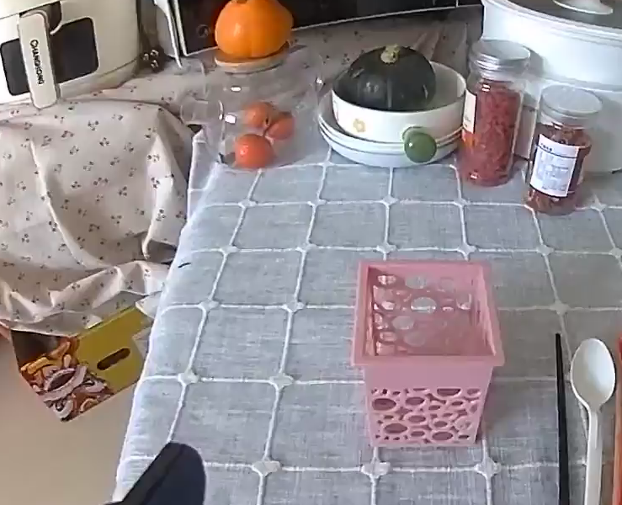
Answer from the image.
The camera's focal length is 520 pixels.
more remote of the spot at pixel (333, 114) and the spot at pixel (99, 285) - The spot at pixel (99, 285).
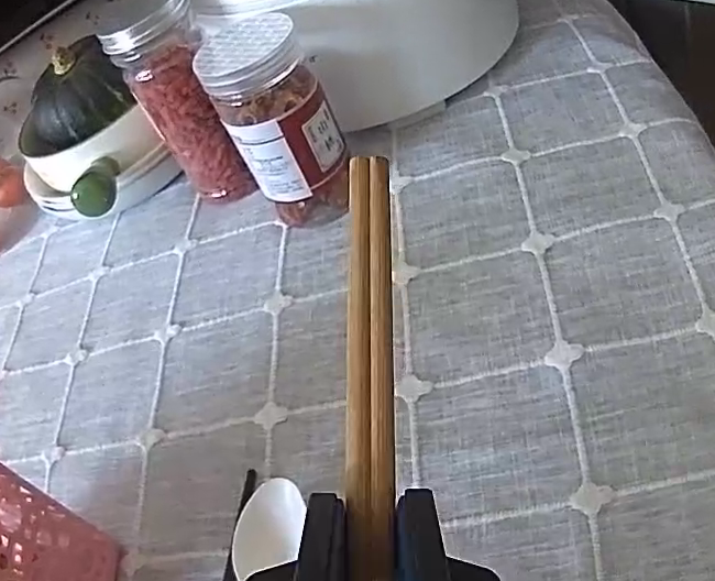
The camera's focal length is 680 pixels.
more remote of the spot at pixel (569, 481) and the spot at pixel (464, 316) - The spot at pixel (464, 316).
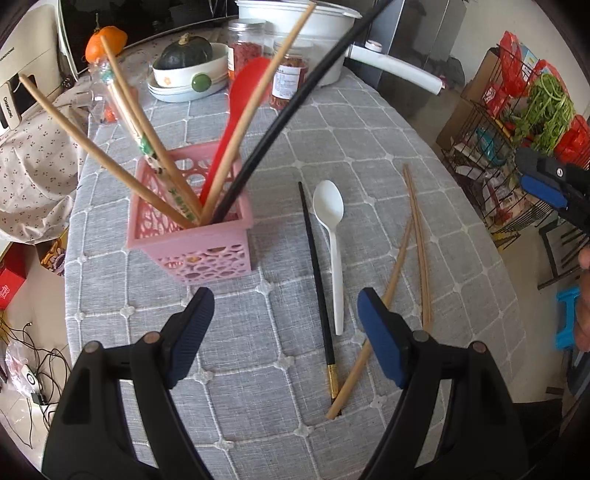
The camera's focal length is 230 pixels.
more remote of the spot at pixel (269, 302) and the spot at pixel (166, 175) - The spot at pixel (269, 302).
